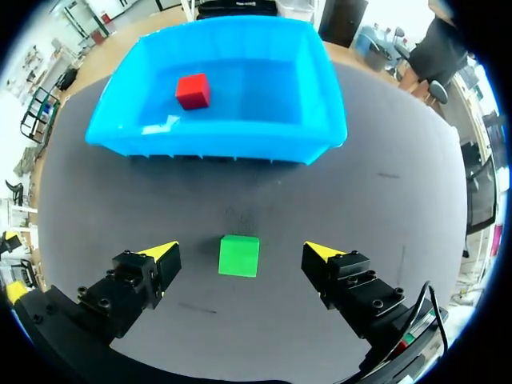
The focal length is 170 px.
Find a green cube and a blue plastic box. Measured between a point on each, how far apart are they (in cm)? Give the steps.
Green cube: at (239, 256), depth ≈ 12.3 cm
Blue plastic box: at (321, 95), depth ≈ 11.1 cm
Difference in the image plane ≈ 14.2 cm
Depth difference = 12.3 - 11.1 = 1.2 cm
Total distance = sqrt(difference in the image plane^2 + depth difference^2) = sqrt(14.2^2 + 1.2^2) = 14.3 cm
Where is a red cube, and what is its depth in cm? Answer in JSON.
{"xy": [192, 90], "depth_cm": 14.7}
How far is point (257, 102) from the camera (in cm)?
17.5
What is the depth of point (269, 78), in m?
0.180
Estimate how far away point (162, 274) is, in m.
0.075
